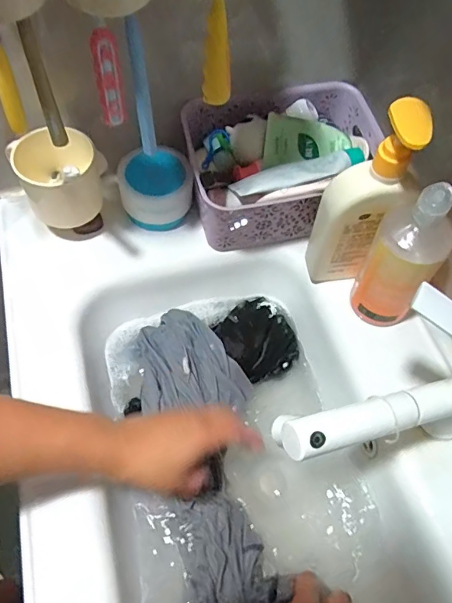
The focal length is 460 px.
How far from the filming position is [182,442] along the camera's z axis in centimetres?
39.9

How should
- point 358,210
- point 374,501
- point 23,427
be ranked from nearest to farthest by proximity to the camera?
point 23,427 < point 358,210 < point 374,501

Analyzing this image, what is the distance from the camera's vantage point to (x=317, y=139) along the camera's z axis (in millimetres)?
562

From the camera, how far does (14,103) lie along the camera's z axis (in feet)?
1.245

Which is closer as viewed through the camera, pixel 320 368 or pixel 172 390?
pixel 172 390

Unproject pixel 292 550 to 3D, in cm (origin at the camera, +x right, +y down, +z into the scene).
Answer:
(7.2, 27.0, 50.2)

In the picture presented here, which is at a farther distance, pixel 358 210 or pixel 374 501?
pixel 374 501

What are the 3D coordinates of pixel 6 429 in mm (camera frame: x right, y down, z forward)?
(-155, 91, 327)

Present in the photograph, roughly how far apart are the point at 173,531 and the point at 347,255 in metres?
0.352

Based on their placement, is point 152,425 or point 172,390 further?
point 172,390

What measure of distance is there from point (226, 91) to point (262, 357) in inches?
12.21

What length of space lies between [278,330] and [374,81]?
1.161 ft

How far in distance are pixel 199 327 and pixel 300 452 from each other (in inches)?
10.39

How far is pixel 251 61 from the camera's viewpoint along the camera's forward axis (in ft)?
2.244

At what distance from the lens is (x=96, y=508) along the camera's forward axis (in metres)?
0.433

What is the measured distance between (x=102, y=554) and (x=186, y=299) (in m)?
0.305

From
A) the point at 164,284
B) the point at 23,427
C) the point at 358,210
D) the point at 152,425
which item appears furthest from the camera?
the point at 164,284

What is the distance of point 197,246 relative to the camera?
1.943ft

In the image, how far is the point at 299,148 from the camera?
1.834 ft

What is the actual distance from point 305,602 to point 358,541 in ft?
0.341

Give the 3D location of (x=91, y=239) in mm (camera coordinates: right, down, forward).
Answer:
(-168, -78, 579)

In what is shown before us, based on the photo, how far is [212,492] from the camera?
1.642ft

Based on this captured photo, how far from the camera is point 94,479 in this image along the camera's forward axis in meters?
0.439
